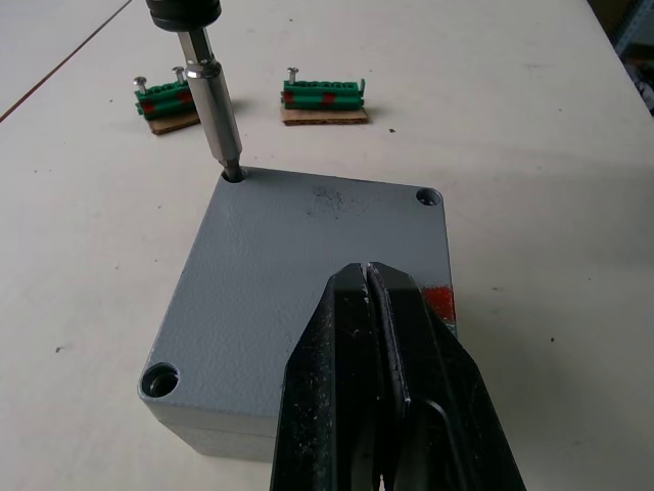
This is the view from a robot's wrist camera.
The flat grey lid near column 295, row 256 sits 11.2 cm from the camera.
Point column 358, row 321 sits 7.4 cm from the camera.
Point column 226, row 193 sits 12.4 cm from the camera.
